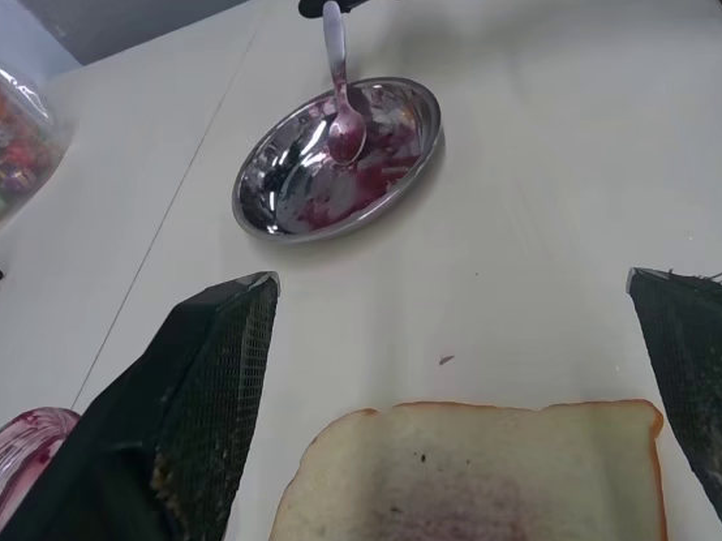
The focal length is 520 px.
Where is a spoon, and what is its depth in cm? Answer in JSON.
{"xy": [348, 129], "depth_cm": 35.2}
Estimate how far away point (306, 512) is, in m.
0.19
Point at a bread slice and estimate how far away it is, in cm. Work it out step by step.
Location: (420, 477)
Opposite edges: (296, 476), (660, 476)
Apparent span = 660 - 296 = 364 px
True span ≈ 13.2 cm
Distance = focal length * true span / apparent span = 520 * 13.2 / 364 = 18.9 cm
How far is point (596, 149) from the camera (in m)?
0.27
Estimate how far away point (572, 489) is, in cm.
16.8
